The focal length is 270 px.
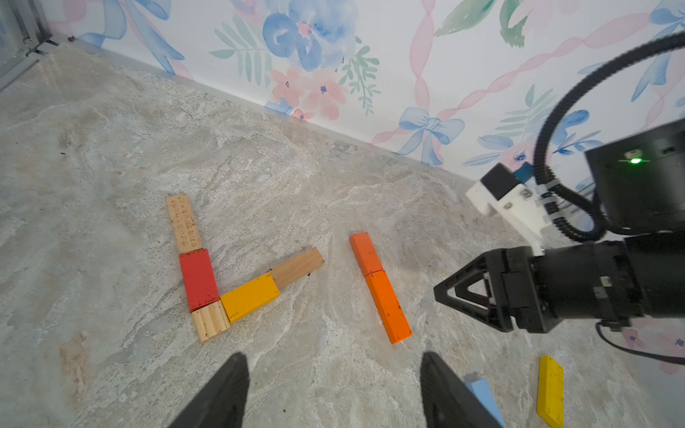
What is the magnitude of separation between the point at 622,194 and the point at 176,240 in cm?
40.2

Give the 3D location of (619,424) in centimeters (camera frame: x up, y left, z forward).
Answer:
(-32.3, -45.5, 46.2)

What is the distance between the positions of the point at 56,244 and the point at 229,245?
6.42 inches

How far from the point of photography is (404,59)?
0.474m

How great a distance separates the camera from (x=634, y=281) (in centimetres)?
20.4

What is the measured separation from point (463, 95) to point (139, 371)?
619 millimetres

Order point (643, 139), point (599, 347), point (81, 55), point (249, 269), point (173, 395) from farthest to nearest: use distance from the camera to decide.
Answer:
point (599, 347) > point (81, 55) > point (249, 269) > point (173, 395) > point (643, 139)

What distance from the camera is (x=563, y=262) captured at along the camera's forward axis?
23.6cm

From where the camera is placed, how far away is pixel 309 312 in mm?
340

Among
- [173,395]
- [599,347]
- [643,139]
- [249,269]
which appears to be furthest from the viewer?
[599,347]

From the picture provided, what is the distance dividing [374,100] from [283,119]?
0.182 m

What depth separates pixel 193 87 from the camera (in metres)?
0.457

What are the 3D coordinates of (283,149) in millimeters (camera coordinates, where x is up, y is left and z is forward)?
(104, 102, 466)

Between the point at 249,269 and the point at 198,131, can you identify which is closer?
the point at 249,269

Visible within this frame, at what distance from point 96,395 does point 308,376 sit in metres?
0.188

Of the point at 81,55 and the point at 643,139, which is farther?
the point at 81,55

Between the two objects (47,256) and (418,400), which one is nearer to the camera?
(47,256)

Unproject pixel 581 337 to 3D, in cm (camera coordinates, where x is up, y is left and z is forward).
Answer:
(-22.3, -46.0, 53.7)

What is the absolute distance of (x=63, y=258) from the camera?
0.867 ft

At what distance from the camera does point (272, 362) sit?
0.968ft

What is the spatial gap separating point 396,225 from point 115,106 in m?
0.462

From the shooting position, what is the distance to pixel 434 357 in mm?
91

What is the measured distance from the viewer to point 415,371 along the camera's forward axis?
1.176 feet
